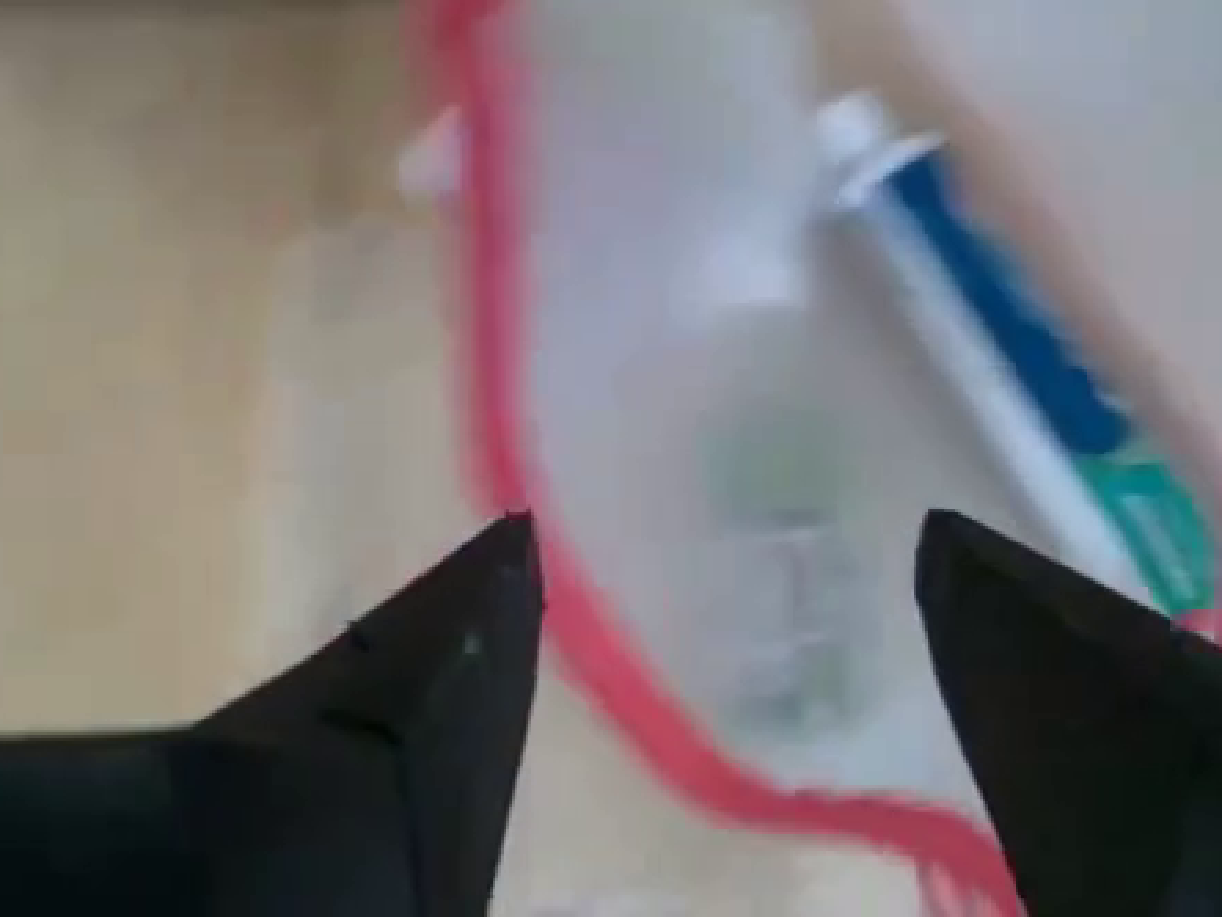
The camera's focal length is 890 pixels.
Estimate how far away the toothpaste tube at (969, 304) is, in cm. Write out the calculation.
True span ≈ 21.5 cm
Edge pixels: (830, 106), (1184, 611)
Span in the image = √((1184 - 830)² + (611 - 106)²) = 617 px
Distance from the camera = focal length × true span / span in the image = 890 × 21.5 / 617 = 31.0 cm
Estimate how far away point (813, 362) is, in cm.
30.6
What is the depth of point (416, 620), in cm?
7.4
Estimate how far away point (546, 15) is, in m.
0.32
